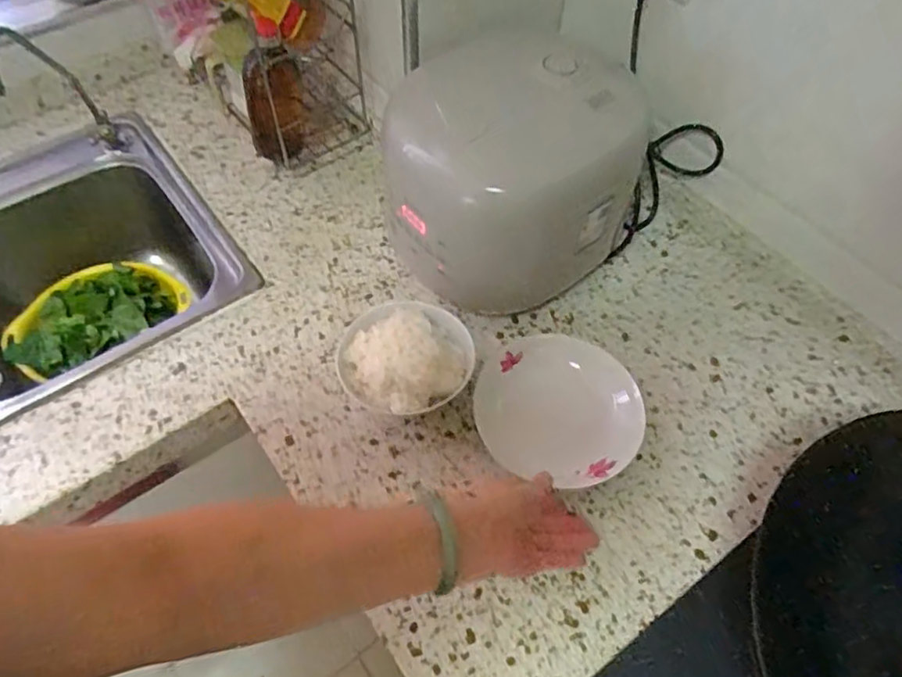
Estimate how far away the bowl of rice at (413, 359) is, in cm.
63.7
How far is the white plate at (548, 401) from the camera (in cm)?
63.2
